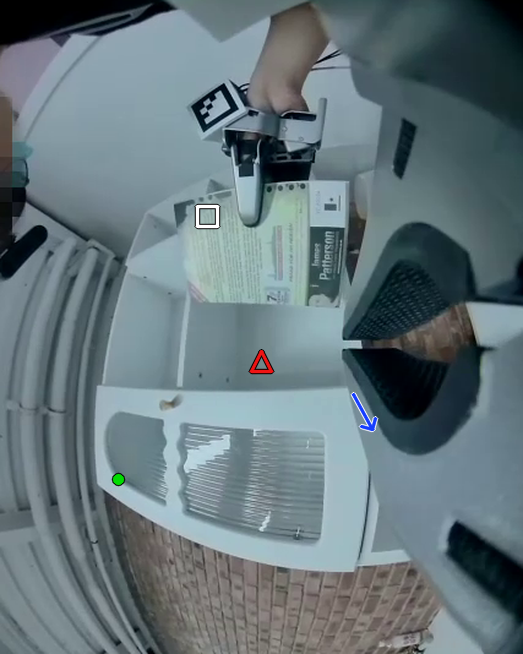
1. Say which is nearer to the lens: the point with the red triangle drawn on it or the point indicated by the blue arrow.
the point indicated by the blue arrow
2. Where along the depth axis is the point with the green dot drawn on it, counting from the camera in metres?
about 0.285 m
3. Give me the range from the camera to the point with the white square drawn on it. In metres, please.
about 0.251 m
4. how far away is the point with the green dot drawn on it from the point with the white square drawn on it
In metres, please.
about 0.593 m
